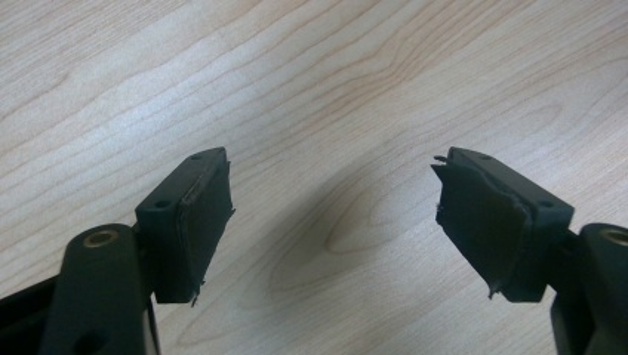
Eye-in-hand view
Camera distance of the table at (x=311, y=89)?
Maybe 14.7 cm.
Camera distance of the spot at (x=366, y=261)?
Maybe 14.1 cm.
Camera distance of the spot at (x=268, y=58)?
Maybe 14.8 cm.
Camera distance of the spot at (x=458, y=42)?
Maybe 15.0 cm.
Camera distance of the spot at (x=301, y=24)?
Maybe 14.9 cm.
